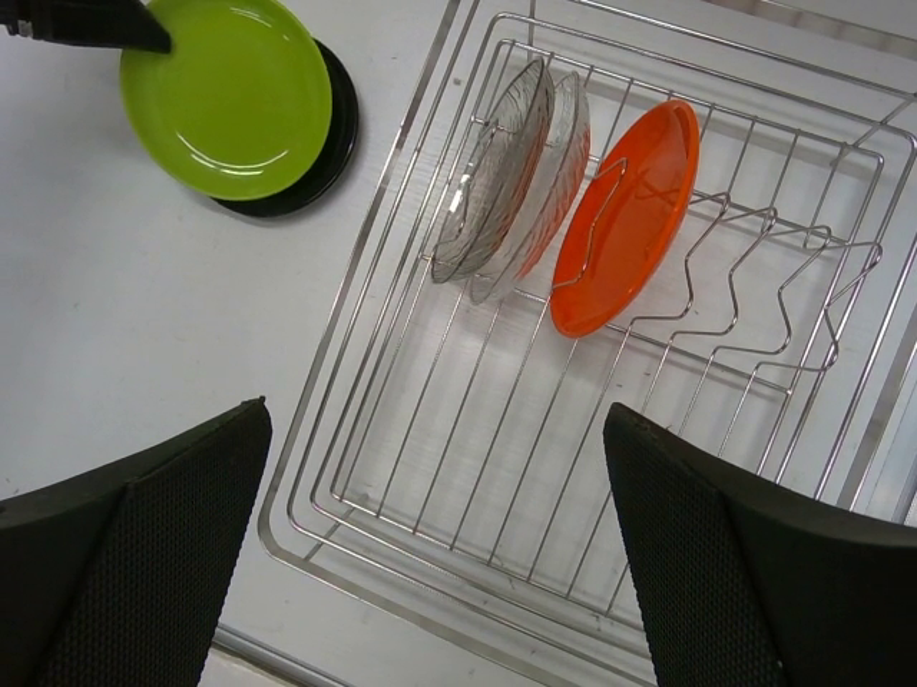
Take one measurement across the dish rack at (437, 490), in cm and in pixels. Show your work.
Real size ~ 41.0 cm
Opposite edges: (354, 254), (874, 442)
Size in the image = sqrt((874 - 354)**2 + (442 - 254)**2) = 553 px
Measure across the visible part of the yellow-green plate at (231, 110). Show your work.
Real size ~ 15.1 cm
Opposite edges: (123, 100), (330, 100)
Size in the image = 330 - 123 = 207 px
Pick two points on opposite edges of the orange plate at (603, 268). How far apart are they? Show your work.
Real size ~ 14.4 cm
Opposite edges: (569, 335), (685, 103)
Size in the image = sqrt((685 - 569)**2 + (335 - 103)**2) = 259 px
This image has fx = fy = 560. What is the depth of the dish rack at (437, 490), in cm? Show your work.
Distance = focal length * real size / size in the image = 560 * 41.0 / 553 = 41.5 cm
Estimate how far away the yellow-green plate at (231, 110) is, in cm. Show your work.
Distance = focal length * real size / size in the image = 560 * 15.1 / 207 = 40.9 cm
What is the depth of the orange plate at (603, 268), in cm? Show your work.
Distance = focal length * real size / size in the image = 560 * 14.4 / 259 = 31.1 cm
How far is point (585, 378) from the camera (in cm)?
42.4
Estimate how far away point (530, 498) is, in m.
0.429
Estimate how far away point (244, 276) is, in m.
0.462
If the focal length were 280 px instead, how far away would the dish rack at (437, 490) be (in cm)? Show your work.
Distance = focal length * real size / size in the image = 280 * 41.0 / 553 = 20.8 cm
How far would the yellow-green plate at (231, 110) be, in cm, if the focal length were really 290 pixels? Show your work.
Distance = focal length * real size / size in the image = 290 * 15.1 / 207 = 21.2 cm
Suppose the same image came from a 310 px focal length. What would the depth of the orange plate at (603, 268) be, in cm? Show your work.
Distance = focal length * real size / size in the image = 310 * 14.4 / 259 = 17.2 cm
